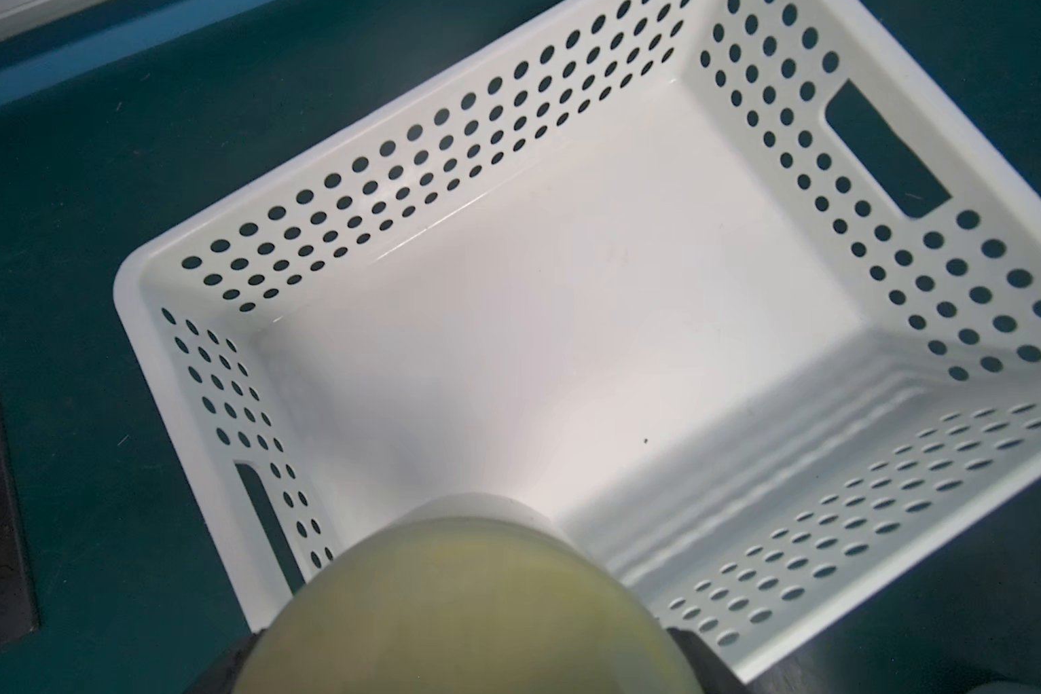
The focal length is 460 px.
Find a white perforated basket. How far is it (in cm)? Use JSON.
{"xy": [588, 290], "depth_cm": 26.2}
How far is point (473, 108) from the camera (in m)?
0.220
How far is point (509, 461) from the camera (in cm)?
24.7
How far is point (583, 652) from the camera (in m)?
0.064
